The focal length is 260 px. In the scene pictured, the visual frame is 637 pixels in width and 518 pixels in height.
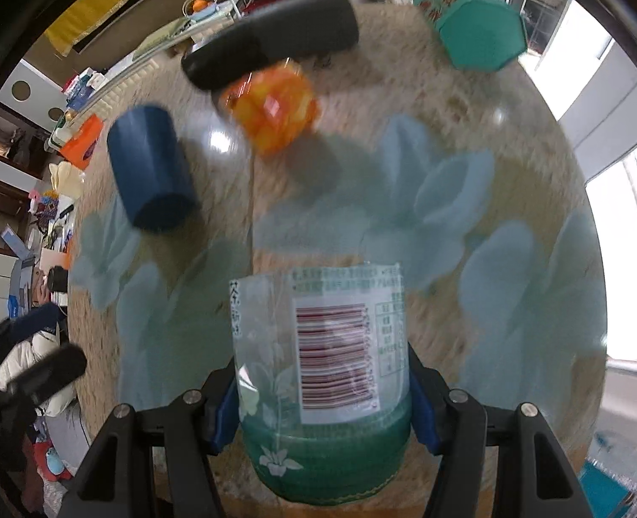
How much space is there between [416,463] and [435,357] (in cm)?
8.1

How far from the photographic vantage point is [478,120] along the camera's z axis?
0.548 feet

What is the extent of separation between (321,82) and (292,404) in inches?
9.63

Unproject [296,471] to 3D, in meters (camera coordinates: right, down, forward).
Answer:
(-0.007, 0.060, 0.056)

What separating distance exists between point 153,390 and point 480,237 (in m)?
0.287

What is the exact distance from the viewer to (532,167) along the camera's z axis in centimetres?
15.1

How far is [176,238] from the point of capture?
0.193m

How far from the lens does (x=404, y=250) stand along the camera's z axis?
159 millimetres

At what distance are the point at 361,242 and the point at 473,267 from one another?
7.7cm

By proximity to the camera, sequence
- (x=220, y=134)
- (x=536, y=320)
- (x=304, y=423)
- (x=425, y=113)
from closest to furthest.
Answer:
(x=304, y=423), (x=536, y=320), (x=425, y=113), (x=220, y=134)

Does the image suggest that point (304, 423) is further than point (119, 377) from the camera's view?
No

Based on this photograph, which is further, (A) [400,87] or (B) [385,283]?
(A) [400,87]

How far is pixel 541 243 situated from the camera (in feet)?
0.461

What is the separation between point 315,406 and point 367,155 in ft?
0.547

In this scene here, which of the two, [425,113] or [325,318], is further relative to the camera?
[425,113]

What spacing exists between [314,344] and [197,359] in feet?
0.491

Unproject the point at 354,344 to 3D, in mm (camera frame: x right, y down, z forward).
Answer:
(10, 23, 66)

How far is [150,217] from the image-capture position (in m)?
0.161

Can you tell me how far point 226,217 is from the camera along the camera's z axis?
0.613 ft

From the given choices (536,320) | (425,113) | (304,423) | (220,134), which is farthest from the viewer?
(220,134)

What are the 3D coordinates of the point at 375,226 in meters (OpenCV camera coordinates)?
(0.037, -0.021, 0.165)

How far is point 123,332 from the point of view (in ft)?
0.622

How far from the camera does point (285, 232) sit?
0.576ft
